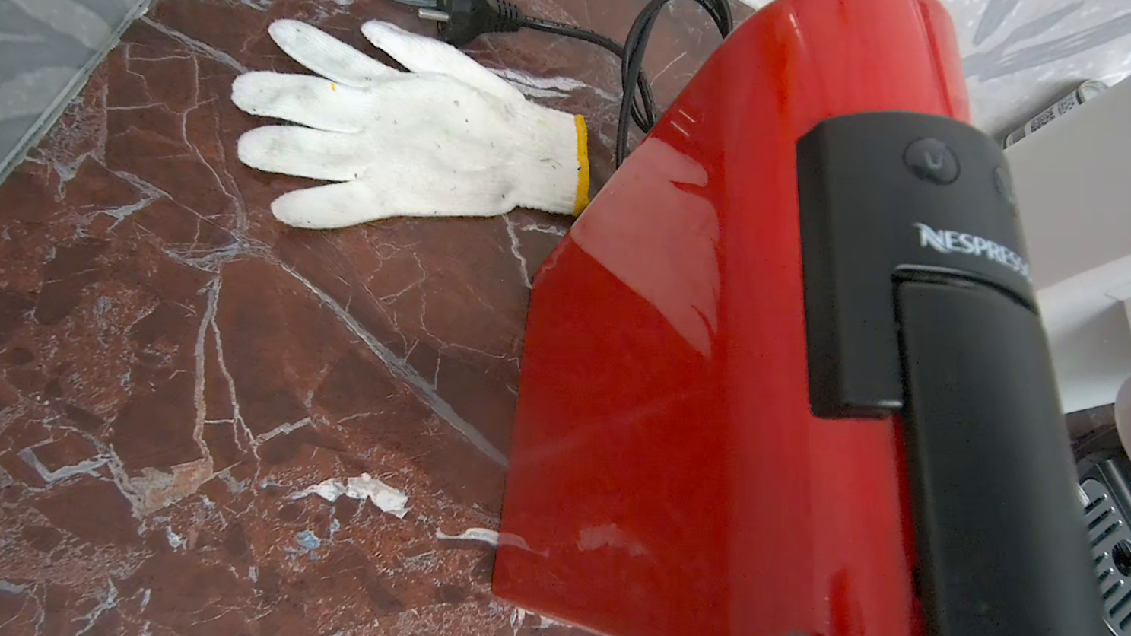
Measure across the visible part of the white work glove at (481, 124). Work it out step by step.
Actual size ≈ 18.2 cm
Edges: (294, 124), (584, 124)
Apparent size = 584 − 294 = 290 px
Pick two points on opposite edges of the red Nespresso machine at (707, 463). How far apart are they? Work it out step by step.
Actual size ≈ 20.2 cm
Edges: (504, 507), (1054, 390)
Apparent size = √((1054 − 504)² + (507 − 390)²) = 562 px
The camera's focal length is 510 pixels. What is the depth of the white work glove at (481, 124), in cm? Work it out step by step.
Depth = focal length × actual size / apparent size = 510 × 18.2 / 290 = 32.0 cm
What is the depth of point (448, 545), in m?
0.259
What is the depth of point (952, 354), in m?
0.103
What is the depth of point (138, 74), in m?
0.282
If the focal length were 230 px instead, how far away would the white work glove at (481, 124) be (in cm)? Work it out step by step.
Depth = focal length × actual size / apparent size = 230 × 18.2 / 290 = 14.4 cm
